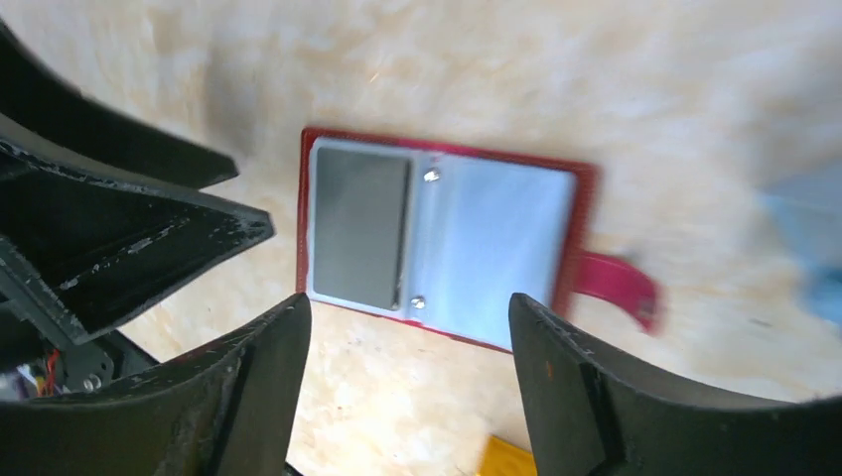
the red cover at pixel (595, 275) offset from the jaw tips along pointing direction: 3.9 centimeters
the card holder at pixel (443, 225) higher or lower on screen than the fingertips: higher
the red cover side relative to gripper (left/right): right
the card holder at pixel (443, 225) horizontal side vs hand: right
